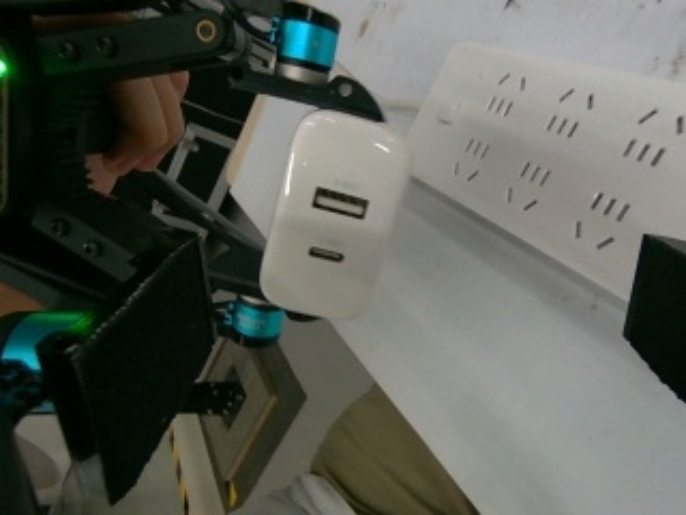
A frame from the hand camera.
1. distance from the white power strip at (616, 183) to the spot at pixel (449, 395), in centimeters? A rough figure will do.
15 centimeters.
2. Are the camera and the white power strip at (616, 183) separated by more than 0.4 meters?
Nope.
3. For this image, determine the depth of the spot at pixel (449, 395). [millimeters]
267 millimeters.
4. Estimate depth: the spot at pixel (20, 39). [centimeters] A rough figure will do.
12 centimeters.
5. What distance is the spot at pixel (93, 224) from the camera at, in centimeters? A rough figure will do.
14 centimeters.
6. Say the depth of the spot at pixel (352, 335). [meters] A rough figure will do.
0.35 meters.
